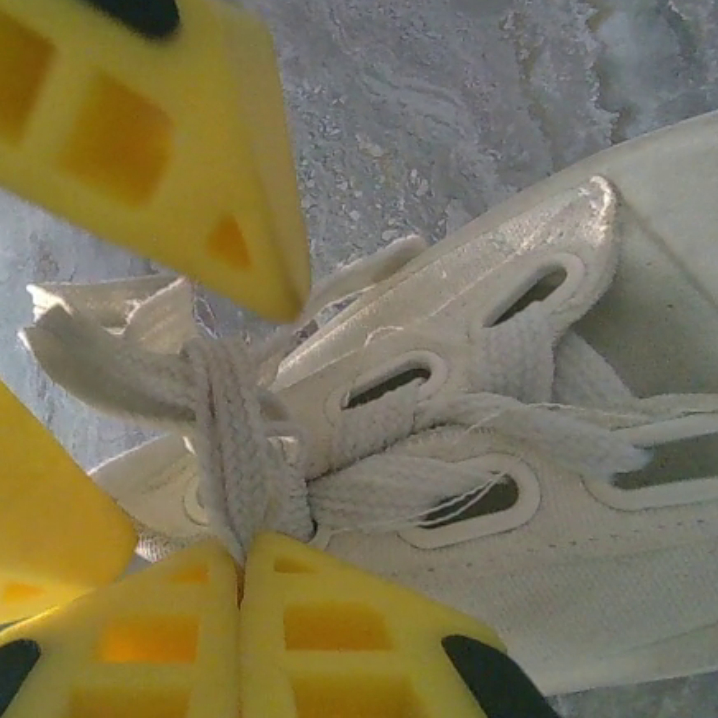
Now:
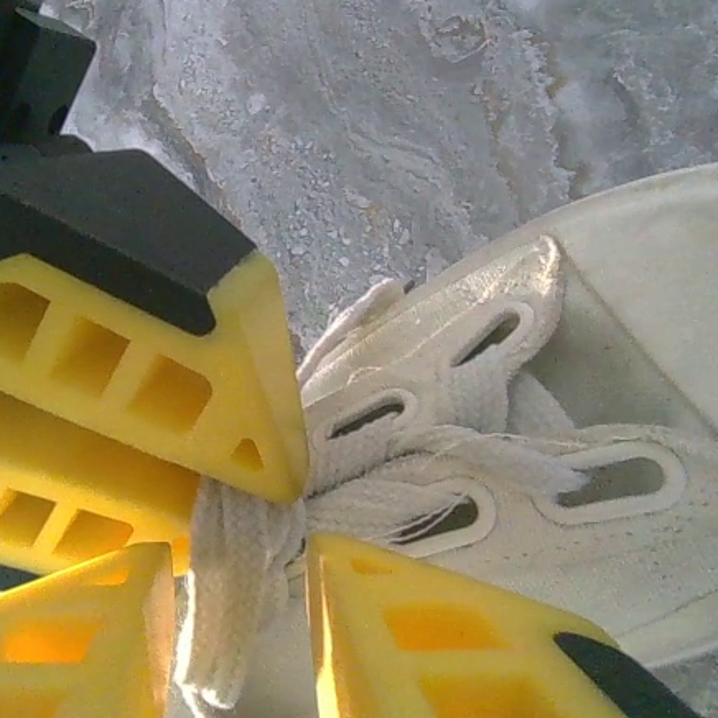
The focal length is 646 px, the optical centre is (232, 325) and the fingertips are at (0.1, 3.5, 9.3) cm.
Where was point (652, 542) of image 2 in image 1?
out of view
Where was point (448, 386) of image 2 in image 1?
[483, 348]
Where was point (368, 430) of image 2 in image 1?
[389, 399]
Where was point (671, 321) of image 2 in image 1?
out of view
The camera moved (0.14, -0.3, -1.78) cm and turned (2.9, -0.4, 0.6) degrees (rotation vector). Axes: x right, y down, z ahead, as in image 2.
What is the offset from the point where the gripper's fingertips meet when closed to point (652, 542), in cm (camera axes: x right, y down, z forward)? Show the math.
Same point in image 1: out of view, so can't triangulate
Depth ≈ 10.8 cm
Right of the camera = (x − centre x) × depth ÷ focal length = (652 − 232) × 10.8 ÷ 646 = 7.0 cm
Down from the camera = (y − centre y) × depth ÷ focal length = (542 − 325) × 10.8 ÷ 646 = 3.6 cm
Offset = (right, down, depth) − fingertips = (7.0, 3.6, 10.8) − (0.1, 3.5, 9.3) = (6.9, 0.1, 1.5) cm
Between the fingers? no
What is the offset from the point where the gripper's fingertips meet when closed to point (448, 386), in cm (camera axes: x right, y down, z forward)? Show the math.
Same point in image 1: (483, 348)
Lens distortion: small
With the camera's turn undone = (483, 348) rotated by (-2.9, 0.4, -0.6) degrees = (489, 378)
Disparity in x = 489 − 448 = 41 px
Pixels from centre = 489 − 232 = 257 px
Depth = (focal length × move right − pixels from centre × move ahead) ÷ disparity = (646 × 0.14 − 257 × (-1.78)) ÷ 41 = (90.44 − (-457.46)) ÷ 41 = 547.9 ÷ 41 = 13.4 cm
Right of the camera = (x − centre x) × depth ÷ focal length = (448 − 232) × 13.4 ÷ 646 = 4.5 cm
Down from the camera = (y − centre y) × depth ÷ focal length = (386 − 325) × 13.4 ÷ 646 = 1.3 cm
Offset = (right, down, depth) − fingertips = (4.5, 1.3, 13.4) − (0.1, 3.5, 9.3) = (4.4, -2.2, 4.1) cm
Between the fingers? no
